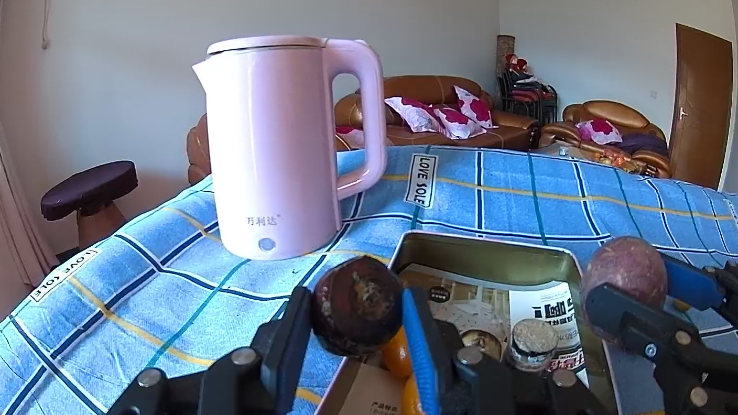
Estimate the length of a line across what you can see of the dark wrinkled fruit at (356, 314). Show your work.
Real size ≈ 3.9 cm
Endpoints: (354, 357), (359, 256)
Size in the image = √((359 - 354)² + (357 - 256)²) = 101 px
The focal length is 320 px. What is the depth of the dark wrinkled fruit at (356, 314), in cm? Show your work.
Distance = focal length · real size / size in the image = 320 · 3.9 / 101 = 12.4 cm
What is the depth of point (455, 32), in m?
3.169
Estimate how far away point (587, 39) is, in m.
2.838
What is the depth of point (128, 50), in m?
1.425
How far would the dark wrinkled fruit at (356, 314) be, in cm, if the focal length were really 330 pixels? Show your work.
Distance = focal length · real size / size in the image = 330 · 3.9 / 101 = 12.7 cm
